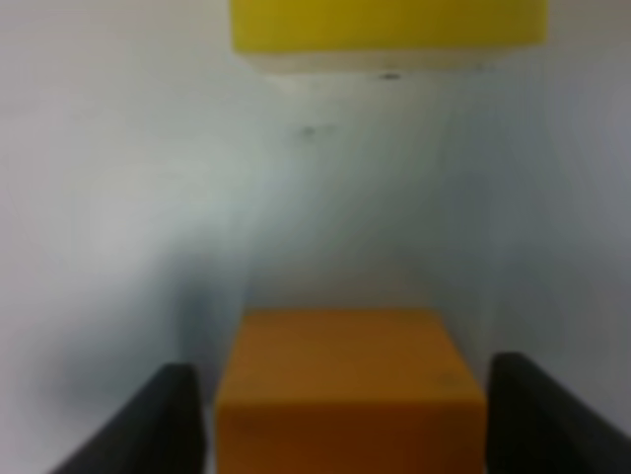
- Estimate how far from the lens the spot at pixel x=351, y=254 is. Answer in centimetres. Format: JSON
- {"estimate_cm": 11}
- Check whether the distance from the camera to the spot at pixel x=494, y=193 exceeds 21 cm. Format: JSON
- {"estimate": false}
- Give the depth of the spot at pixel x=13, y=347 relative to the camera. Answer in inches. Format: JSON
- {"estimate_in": 5}
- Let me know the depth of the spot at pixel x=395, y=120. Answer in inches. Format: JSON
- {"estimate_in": 4}
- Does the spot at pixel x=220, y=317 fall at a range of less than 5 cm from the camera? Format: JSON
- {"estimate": false}
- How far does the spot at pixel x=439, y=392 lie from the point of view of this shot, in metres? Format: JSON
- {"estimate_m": 0.09}
